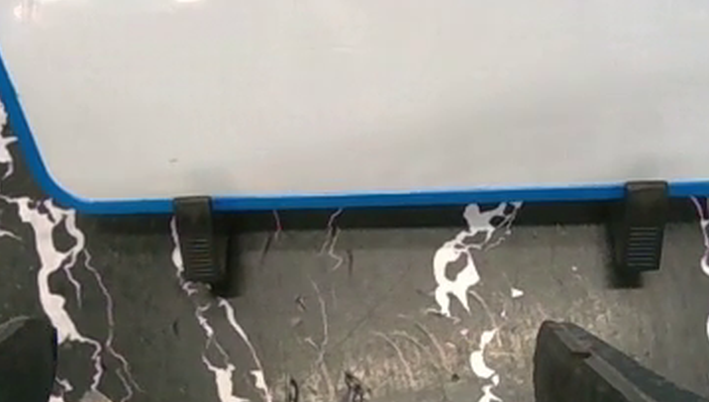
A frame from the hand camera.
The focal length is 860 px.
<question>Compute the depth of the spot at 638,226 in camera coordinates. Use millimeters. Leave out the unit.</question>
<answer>283</answer>
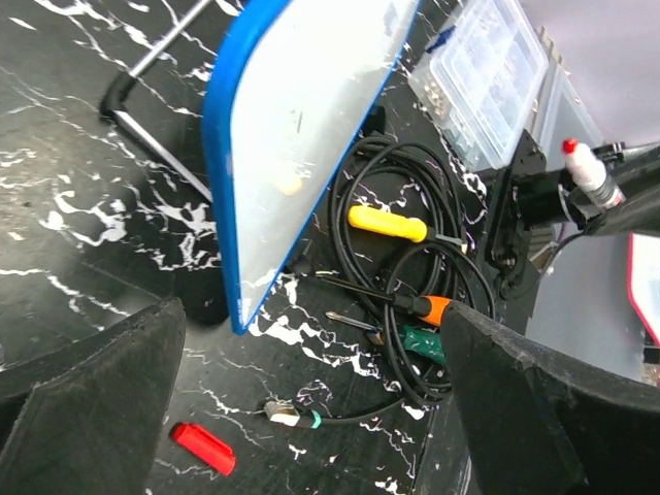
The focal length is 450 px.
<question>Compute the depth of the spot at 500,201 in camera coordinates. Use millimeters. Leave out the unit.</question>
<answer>527</answer>
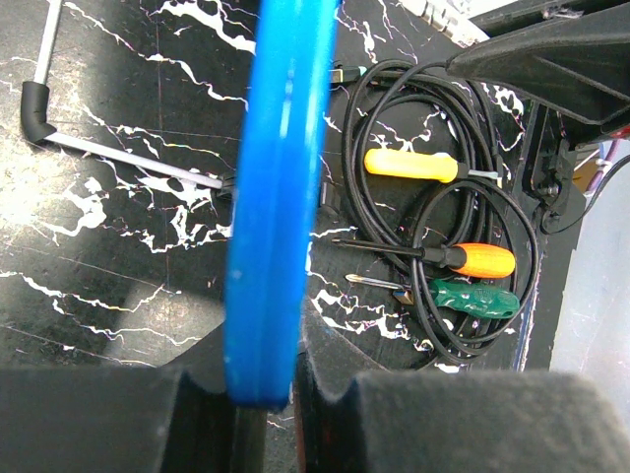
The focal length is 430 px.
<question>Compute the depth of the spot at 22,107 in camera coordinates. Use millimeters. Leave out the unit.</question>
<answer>185</answer>
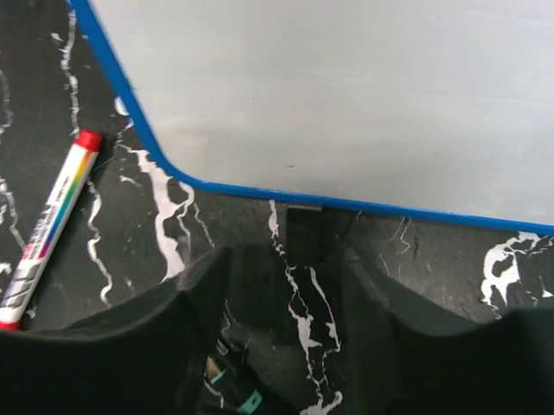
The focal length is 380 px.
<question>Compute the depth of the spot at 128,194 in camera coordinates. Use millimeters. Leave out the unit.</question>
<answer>184</answer>
